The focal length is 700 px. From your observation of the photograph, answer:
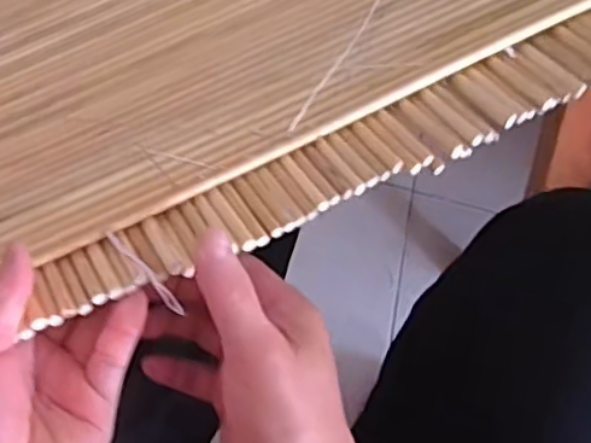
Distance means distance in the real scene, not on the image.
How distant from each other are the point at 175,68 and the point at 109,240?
117 millimetres

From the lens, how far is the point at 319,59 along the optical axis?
14.82 inches

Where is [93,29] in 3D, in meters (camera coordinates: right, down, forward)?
(-0.123, -0.117, 0.407)

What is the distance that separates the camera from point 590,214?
0.381 meters

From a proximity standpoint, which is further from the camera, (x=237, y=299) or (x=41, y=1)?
(x=41, y=1)

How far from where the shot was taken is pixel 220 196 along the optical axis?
13.14 inches

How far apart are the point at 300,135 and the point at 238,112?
0.034 metres

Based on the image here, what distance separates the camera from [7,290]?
0.277 meters

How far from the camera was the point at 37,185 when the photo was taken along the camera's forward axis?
0.327 metres

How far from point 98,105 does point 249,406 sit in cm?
17.8

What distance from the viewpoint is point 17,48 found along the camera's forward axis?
0.399 m

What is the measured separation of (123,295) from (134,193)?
0.051 meters

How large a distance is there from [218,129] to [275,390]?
13.2cm

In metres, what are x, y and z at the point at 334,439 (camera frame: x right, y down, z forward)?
(0.013, 0.087, 0.300)

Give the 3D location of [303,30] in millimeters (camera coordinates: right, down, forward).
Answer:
(3, -106, 392)

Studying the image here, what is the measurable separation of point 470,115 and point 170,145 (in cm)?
14.6

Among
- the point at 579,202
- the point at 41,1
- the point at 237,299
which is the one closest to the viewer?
the point at 237,299

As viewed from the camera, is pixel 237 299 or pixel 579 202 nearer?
pixel 237 299

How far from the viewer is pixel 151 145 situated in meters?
0.343

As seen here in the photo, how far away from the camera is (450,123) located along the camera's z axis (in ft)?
1.183

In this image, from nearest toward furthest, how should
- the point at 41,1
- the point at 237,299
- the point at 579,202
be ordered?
1. the point at 237,299
2. the point at 579,202
3. the point at 41,1

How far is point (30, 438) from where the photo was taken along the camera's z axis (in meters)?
0.271
